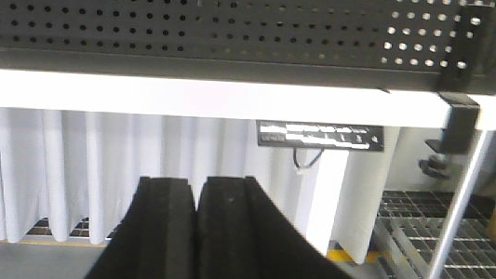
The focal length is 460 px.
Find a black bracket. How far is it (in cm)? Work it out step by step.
Location: (457, 136)
Edges: (445, 154), (462, 94)
Span in the image = sqrt((462 - 445)**2 + (154 - 94)**2) = 62 px
Real span ~ 6.5 cm
Depth = focal length * real span / span in the image = 460 * 6.5 / 62 = 48.2 cm
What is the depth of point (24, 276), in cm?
130.5
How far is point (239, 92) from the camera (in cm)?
47.7
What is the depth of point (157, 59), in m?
0.472
